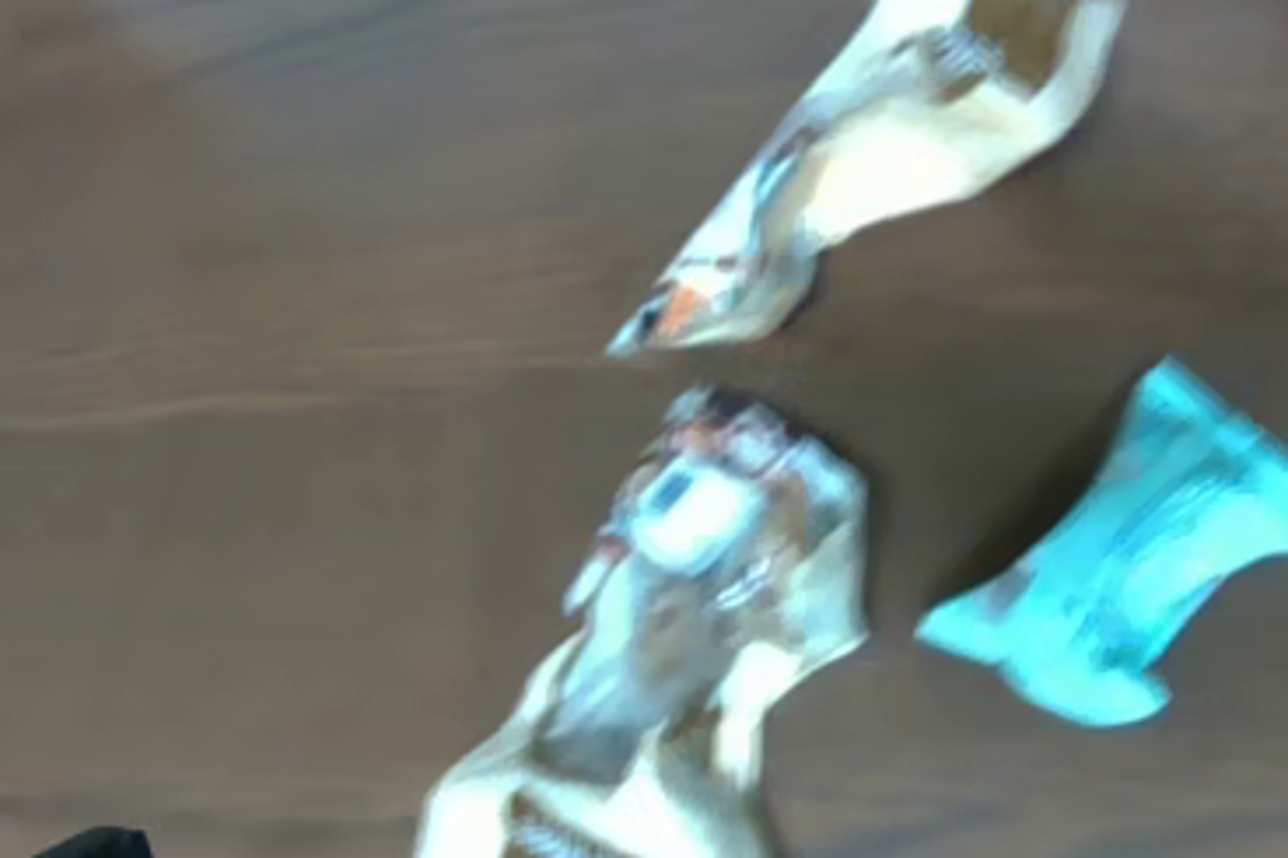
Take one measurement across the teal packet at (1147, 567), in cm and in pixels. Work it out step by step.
Actual size ~ 12.3 cm
Opposite edges: (1029, 698), (1269, 434)
Size in the image = sqrt((1269 - 1029)**2 + (698 - 434)**2) = 357 px
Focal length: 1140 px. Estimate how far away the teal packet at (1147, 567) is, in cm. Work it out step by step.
Distance = focal length * actual size / size in the image = 1140 * 12.3 / 357 = 39.3 cm
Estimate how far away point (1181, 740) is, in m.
0.38
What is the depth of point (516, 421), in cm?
49.9
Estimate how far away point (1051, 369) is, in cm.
43.3
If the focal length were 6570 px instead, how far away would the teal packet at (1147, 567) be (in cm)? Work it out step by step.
Distance = focal length * actual size / size in the image = 6570 * 12.3 / 357 = 226.4 cm
